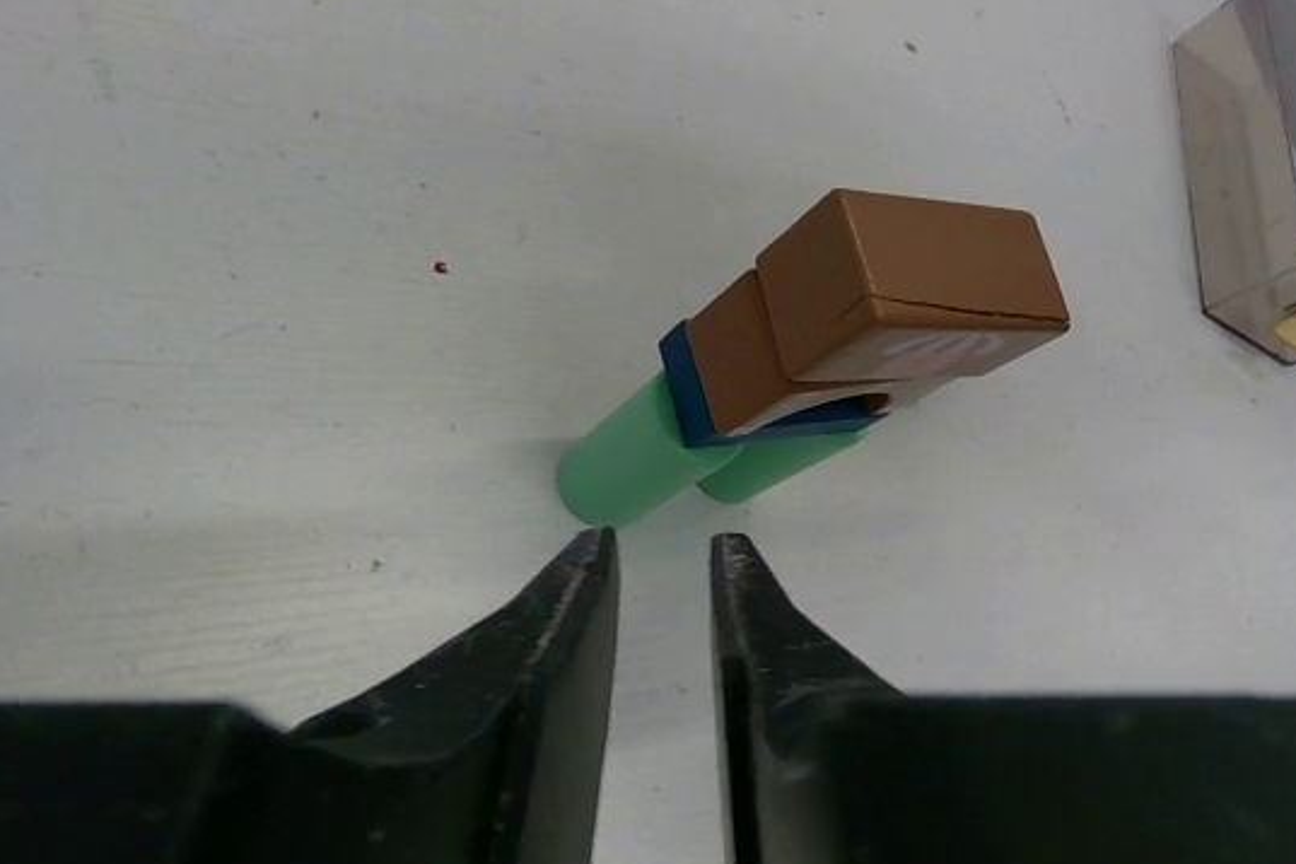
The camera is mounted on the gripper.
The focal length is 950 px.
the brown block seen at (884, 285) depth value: 180 millimetres
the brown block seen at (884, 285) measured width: 39 millimetres
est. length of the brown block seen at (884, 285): 66 millimetres
